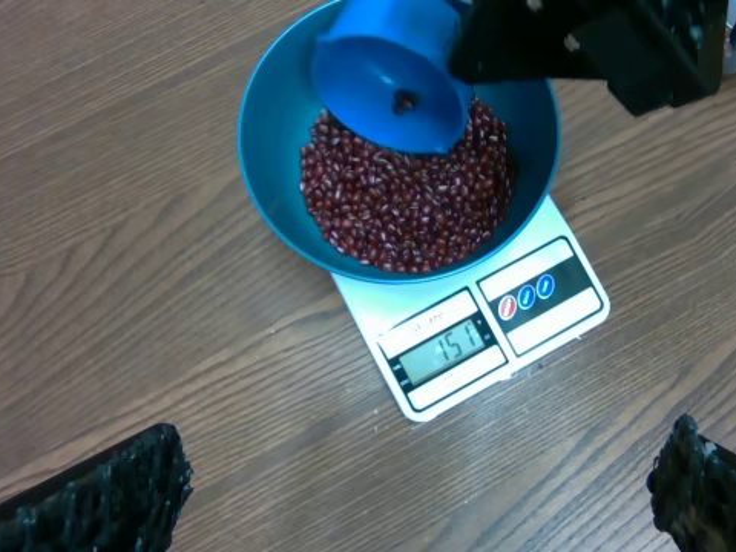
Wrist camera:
Question: What's the horizontal offset of the white scale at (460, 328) from the tool tip in this view? Measure in centimeters. Answer in a sentence.
Answer: Compared with the fingertips, the white scale sits off to the side by 2.0 cm right.

Question: What's the distance between the gripper's fingertips and the blue bowl at (282, 105)? Measure in centimeters. Answer in a sentence.
Answer: The blue bowl at (282, 105) is located 25.1 cm from the end effector's fingertips.

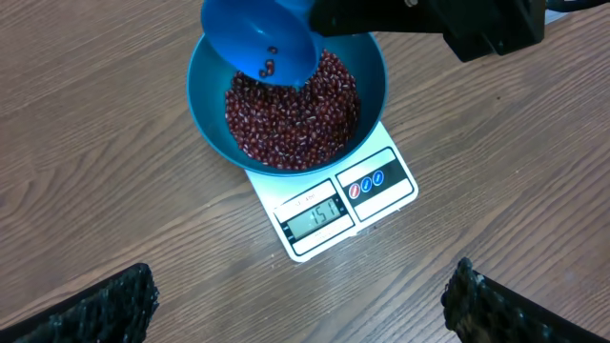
Question: What's the horizontal offset of the scoop at (259, 34) from the tool tip in this view? Measure in centimeters. Answer in a sentence.
Answer: Compared with the fingertips, the scoop at (259, 34) sits off to the side by 3.4 cm left.

Question: What's the distance between the gripper's fingertips and the white scale at (325, 204)? Measure in centimeters. Answer in a sentence.
Answer: The white scale at (325, 204) is located 22.7 cm from the end effector's fingertips.

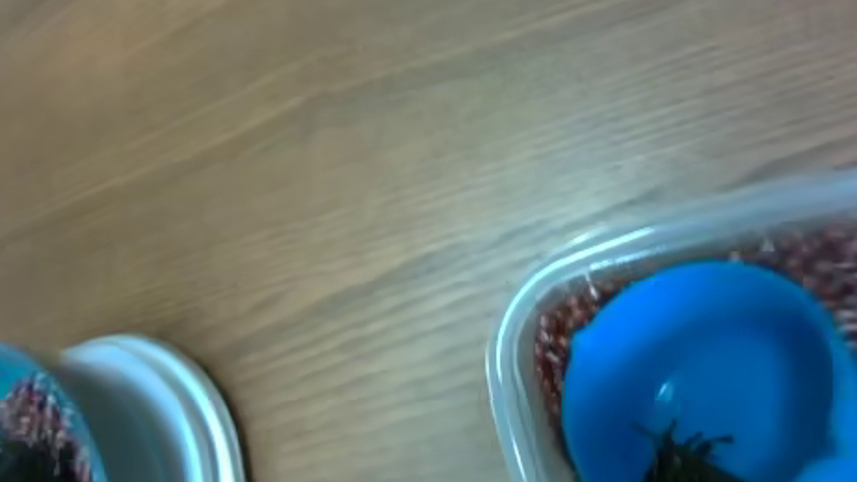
Question: What's the horizontal offset of the small blue scoop at (714, 354) from the tool tip in this view? Measure in centimeters. Answer in a sentence.
Answer: Compared with the fingertips, the small blue scoop at (714, 354) sits off to the side by 13.1 cm right.

